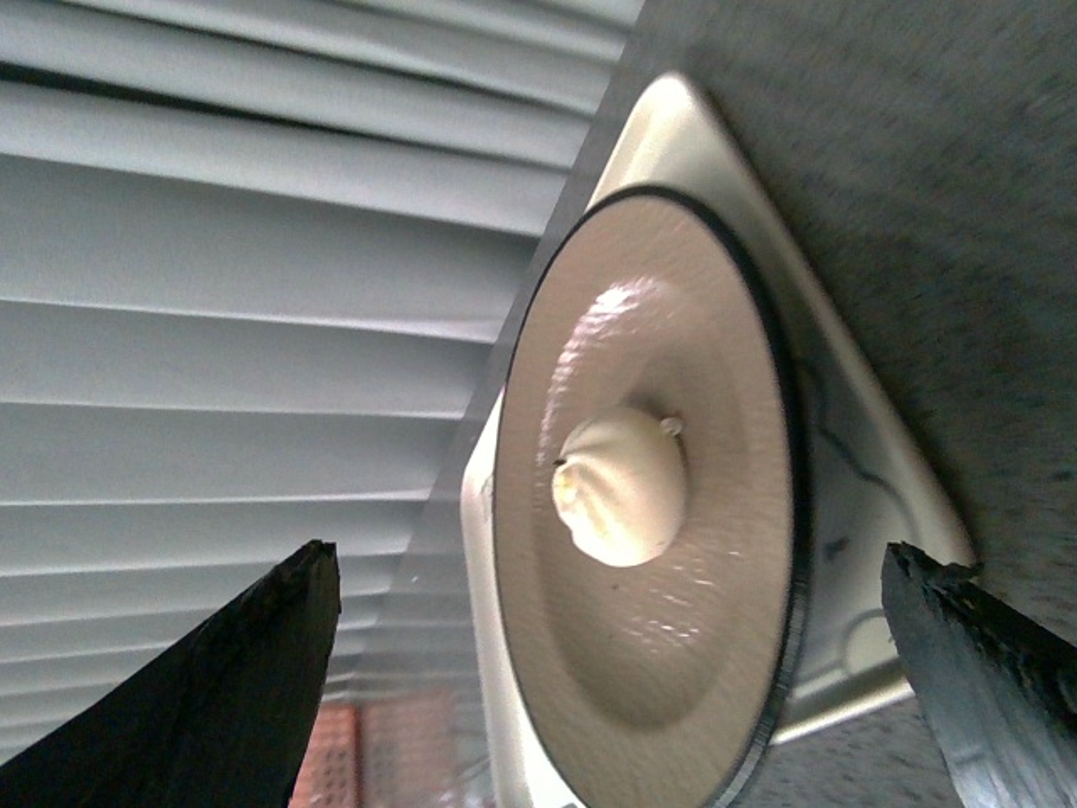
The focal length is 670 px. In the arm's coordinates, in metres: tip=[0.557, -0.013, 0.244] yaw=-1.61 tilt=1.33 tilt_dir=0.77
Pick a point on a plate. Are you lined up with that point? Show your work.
Plate: at (672, 322)
Where the gripper would land, going straight down: right of the image
Offset right in the image ≈ -0.099 m
Offset up in the image ≈ 0.079 m
Image right, in the arm's axes = (cos(yaw), sin(yaw)) = (cos(-1.61), sin(-1.61)) = (-0.039, -0.999)
Image up, in the arm's axes = (-sin(yaw), cos(yaw)) = (0.999, -0.039)
Move = offset right × image right + offset up × image up = -0.099 × (-0.039, -0.999) + 0.079 × (0.999, -0.039) = (0.083, 0.096) m
Target = tip + move = (0.557, -0.013) + (0.083, 0.096) = (0.640, 0.083) m
Length of the move = √(0.083² + 0.096²) = 0.127 m
Lined up (within 0.02 m)? 0.127 ≥ 0.02, so no
